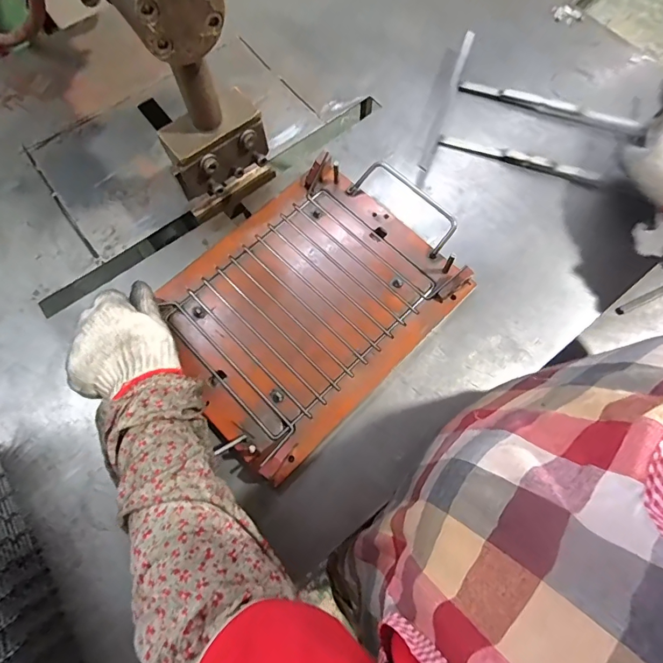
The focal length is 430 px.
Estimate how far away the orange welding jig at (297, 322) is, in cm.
47.5
